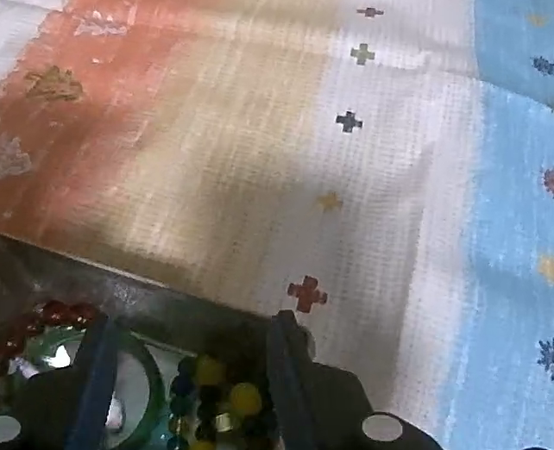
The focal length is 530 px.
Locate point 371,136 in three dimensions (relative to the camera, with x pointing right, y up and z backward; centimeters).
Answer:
(5.9, 5.4, -32.0)

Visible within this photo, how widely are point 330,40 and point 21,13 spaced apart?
244mm

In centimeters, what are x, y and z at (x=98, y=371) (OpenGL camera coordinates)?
(-3.6, -3.0, -10.1)

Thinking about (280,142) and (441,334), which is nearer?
(441,334)

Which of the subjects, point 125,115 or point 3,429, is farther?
point 125,115

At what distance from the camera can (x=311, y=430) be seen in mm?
87

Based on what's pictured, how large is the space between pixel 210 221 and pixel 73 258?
0.099 metres

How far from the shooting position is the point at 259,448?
0.639 ft

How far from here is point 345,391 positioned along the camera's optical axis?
0.319 feet

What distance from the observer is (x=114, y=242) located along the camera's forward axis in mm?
275

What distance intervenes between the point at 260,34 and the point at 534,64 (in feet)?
0.708

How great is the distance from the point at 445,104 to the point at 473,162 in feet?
0.145

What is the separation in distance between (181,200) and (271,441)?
14.9 centimetres

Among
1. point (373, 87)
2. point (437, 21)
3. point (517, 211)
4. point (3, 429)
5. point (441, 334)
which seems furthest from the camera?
point (437, 21)

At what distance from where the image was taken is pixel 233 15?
14.63 inches

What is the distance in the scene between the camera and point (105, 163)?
298 millimetres

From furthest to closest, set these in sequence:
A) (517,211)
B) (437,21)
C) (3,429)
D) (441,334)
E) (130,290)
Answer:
(437,21), (517,211), (441,334), (130,290), (3,429)

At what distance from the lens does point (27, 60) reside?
13.20 inches

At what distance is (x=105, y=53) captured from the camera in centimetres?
34.3

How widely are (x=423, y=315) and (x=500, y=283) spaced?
0.055 m

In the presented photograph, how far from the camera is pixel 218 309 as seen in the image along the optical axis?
197 mm

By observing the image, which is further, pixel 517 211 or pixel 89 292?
pixel 517 211

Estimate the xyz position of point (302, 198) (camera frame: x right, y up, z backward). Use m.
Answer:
(0.014, 0.015, -0.298)
